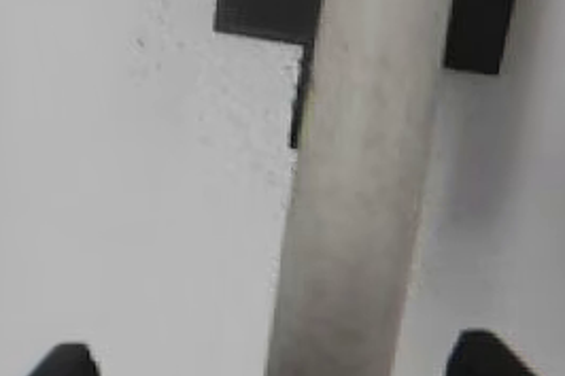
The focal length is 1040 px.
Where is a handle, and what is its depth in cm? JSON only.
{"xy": [349, 243], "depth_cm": 14.3}
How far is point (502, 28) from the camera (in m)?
0.277
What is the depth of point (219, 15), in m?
0.282
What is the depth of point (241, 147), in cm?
29.6
